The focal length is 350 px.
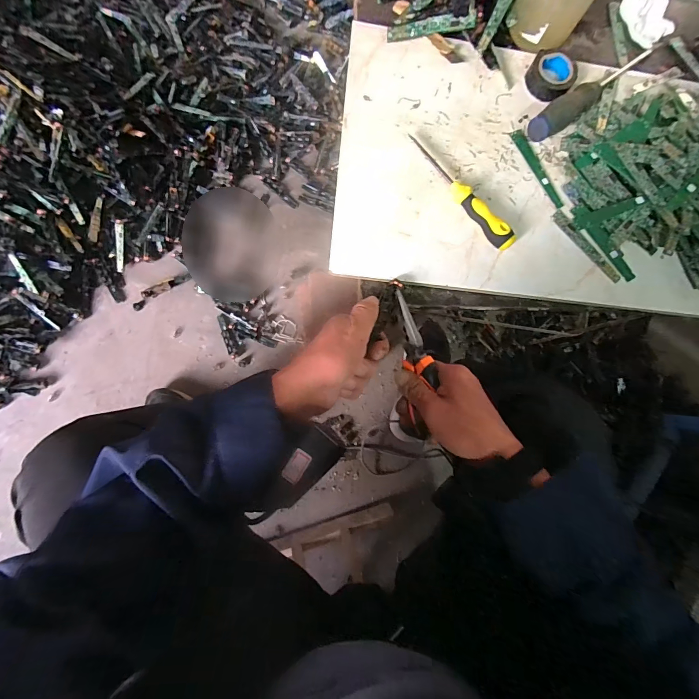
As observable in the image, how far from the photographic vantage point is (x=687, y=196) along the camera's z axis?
0.357 meters

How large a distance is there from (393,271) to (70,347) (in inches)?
27.82

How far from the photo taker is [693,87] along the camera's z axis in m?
0.413

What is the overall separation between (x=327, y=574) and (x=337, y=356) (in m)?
0.616

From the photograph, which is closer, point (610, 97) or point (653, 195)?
point (653, 195)

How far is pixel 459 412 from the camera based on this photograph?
12.01 inches

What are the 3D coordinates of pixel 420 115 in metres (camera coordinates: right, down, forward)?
(0.076, -0.252, 0.377)

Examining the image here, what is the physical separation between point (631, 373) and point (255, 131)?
94.5 centimetres

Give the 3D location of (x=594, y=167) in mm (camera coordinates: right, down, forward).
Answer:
(265, -197, 379)

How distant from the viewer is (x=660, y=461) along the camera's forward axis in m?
0.642

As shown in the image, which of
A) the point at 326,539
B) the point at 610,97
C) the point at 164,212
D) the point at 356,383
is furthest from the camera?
the point at 164,212

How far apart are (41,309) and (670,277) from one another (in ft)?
3.247

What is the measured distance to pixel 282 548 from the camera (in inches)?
26.12

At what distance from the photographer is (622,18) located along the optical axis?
0.427 m

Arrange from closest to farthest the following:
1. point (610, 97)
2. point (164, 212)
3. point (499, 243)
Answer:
point (499, 243)
point (610, 97)
point (164, 212)

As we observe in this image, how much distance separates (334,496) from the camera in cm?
71.7

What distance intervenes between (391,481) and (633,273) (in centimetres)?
56.4

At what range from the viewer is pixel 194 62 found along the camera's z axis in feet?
2.534

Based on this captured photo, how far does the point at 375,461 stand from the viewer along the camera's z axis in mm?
745

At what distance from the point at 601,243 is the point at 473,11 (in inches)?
11.09

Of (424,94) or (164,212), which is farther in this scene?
(164,212)

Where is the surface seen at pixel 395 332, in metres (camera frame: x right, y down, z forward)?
(0.103, -0.039, 0.779)
